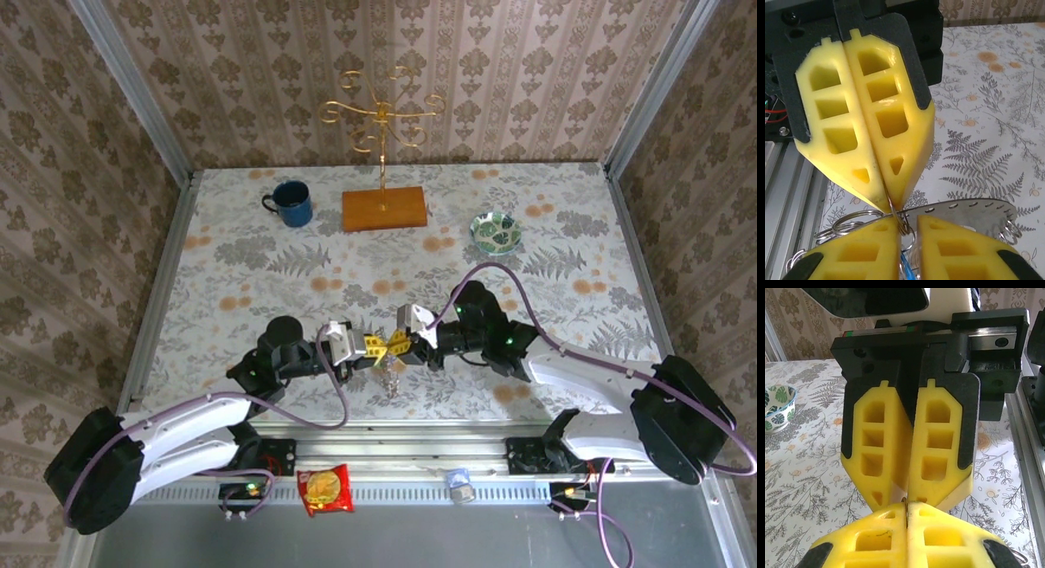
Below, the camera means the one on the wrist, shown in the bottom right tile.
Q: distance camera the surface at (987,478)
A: roughly 11.9 in
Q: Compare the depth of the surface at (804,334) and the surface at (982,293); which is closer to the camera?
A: the surface at (982,293)
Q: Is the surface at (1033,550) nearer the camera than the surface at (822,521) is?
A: yes
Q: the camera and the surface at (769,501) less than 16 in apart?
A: yes
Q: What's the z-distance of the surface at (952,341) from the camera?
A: roughly 4.2 in
